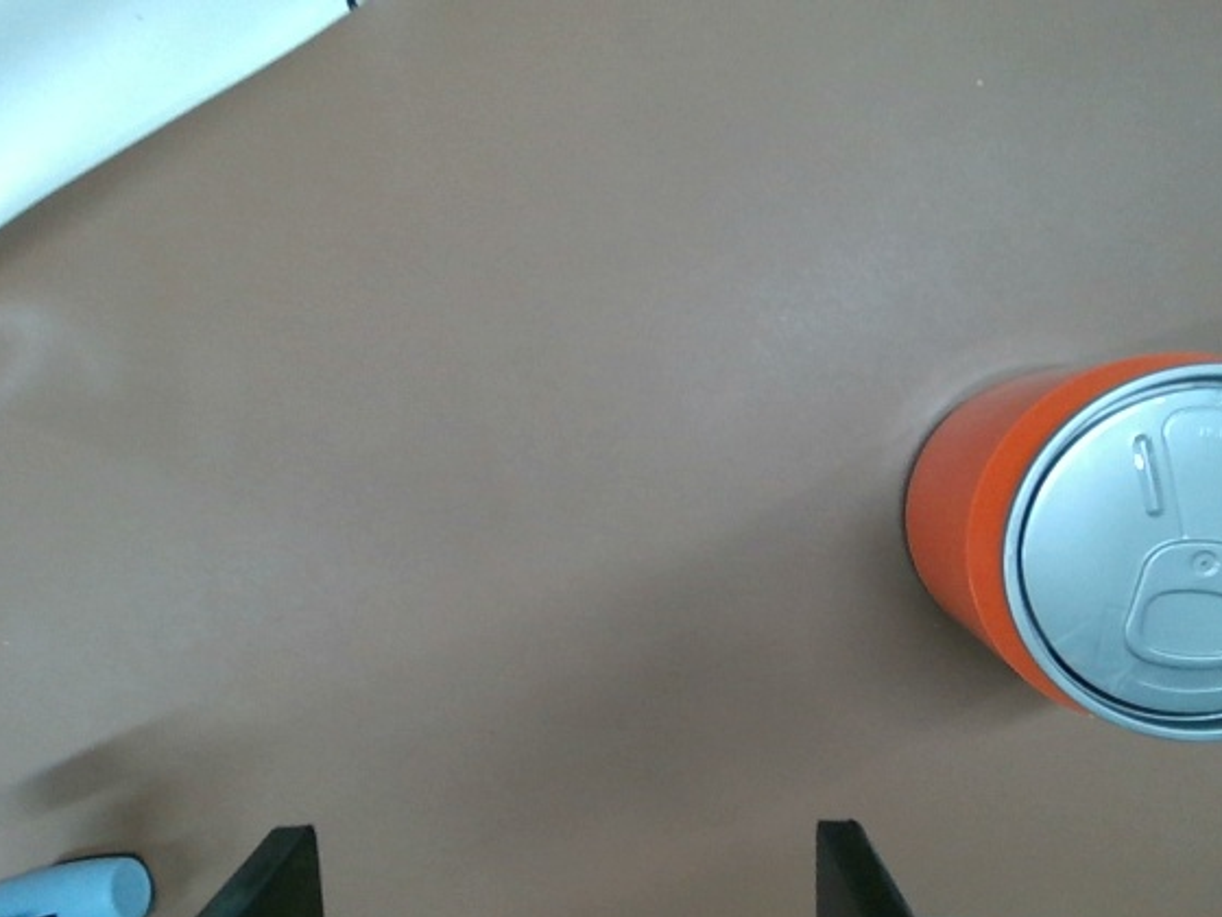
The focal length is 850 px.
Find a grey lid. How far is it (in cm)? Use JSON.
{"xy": [1159, 557], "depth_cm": 36.6}
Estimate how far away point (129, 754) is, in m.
0.692
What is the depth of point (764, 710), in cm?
60.4
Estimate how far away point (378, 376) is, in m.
0.618
